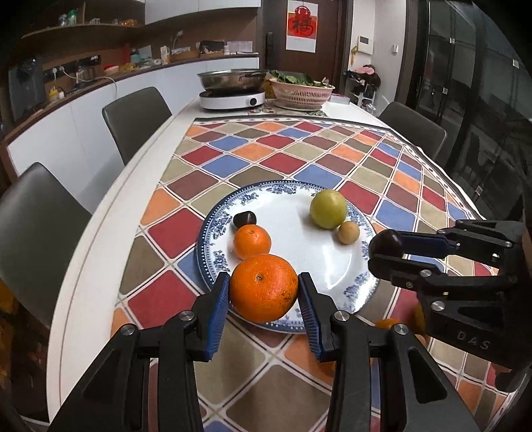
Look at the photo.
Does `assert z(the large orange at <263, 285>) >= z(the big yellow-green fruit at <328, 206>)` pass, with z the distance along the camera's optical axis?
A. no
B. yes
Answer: A
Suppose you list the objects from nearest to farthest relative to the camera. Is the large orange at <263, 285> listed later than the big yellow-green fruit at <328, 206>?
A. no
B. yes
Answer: A
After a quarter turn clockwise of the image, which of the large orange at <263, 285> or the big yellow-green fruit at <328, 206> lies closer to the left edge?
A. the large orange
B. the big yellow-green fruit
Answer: A
